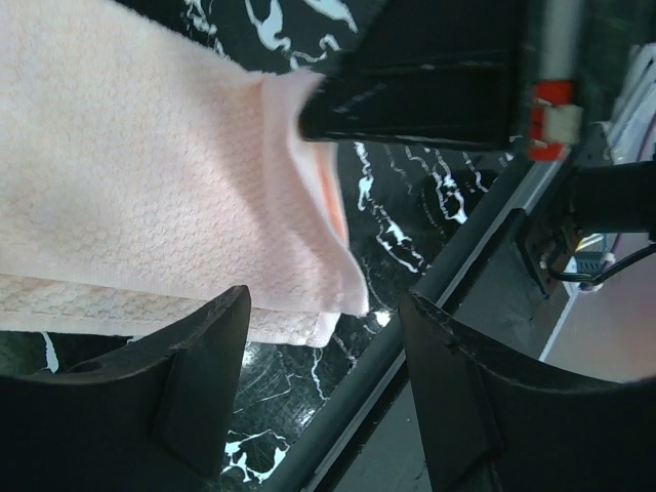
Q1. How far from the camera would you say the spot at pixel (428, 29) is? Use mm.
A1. The depth is 118 mm.

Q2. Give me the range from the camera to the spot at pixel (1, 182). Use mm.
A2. The camera is 145 mm from the spot at pixel (1, 182).

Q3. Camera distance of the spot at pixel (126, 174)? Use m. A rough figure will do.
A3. The camera is 0.17 m from the spot at pixel (126, 174).

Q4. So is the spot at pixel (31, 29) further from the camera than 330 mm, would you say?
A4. No.

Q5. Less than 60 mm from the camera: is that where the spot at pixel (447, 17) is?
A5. No.

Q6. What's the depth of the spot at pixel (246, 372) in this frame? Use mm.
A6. 204 mm or so.

